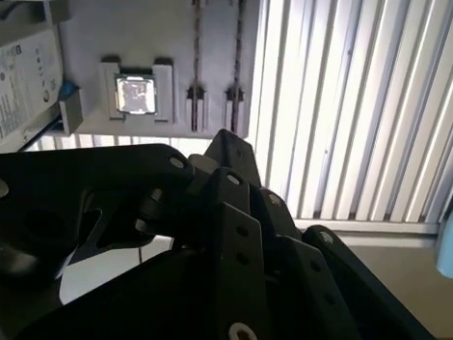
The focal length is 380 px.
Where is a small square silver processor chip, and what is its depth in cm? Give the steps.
Location: (135, 97)
Edges: (135, 75), (135, 114)
Size in the image = 114 − 75 = 39 px
Real size ≈ 3.5 cm
Distance from the camera = focal length × real size ÷ size in the image = 380 × 3.5 ÷ 39 = 34.1 cm
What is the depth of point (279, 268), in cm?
9.6
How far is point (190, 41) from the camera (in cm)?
32.8
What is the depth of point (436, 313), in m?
0.500
